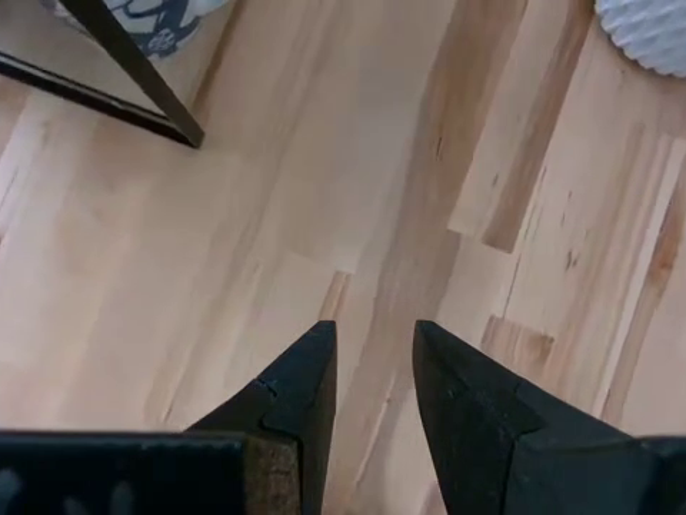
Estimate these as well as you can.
Camera distance of the spot at (613, 276) (cm)? Digits only.

29.6

Am I right that the spot at (559, 241) is closer to the camera than the spot at (56, 33), or not?

nope

Along the viewing direction, how far away is the spot at (582, 189) (cm)? Digits only.

29.8

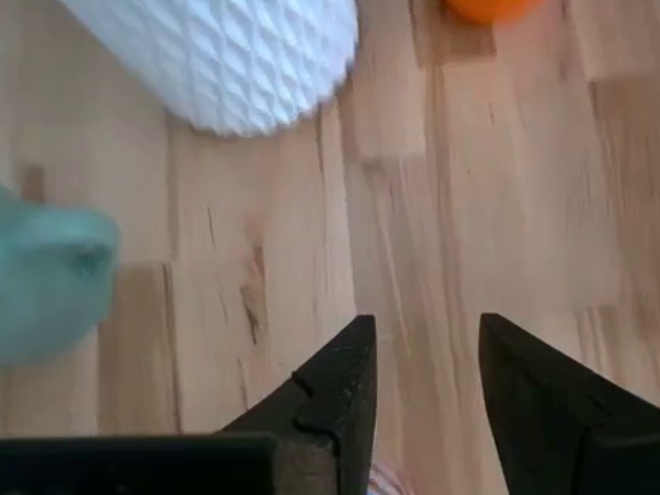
Camera distance of the spot at (138, 234) (cm)? Digits only.

26.8

Am I right that the spot at (59, 256) is closer to the camera than the spot at (201, 130), or not?

yep

Along the viewing direction, how far away is the spot at (243, 71) (cm)? Digits only.

20.6

